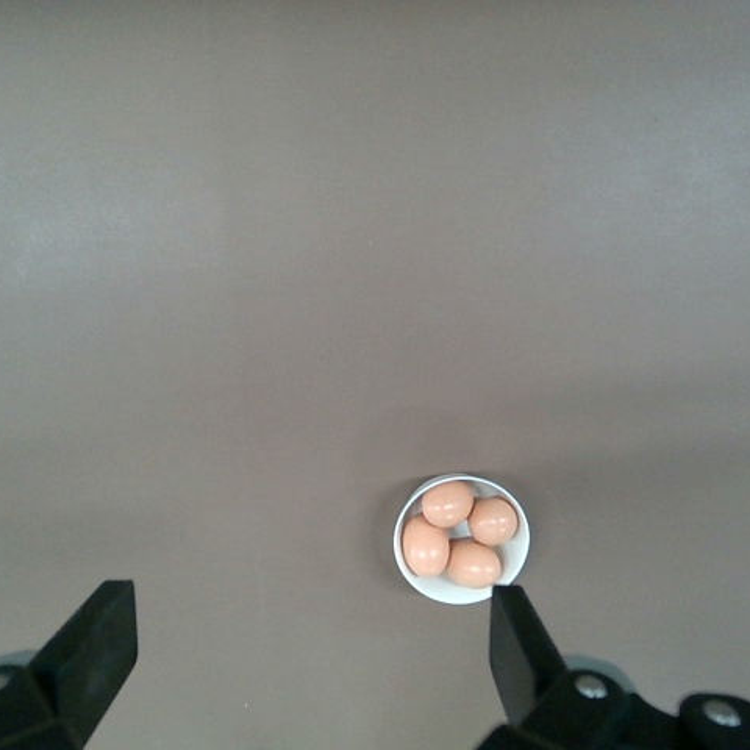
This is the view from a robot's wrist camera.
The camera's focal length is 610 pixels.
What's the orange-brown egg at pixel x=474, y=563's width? 45 mm
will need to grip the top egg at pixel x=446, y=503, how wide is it 45 mm
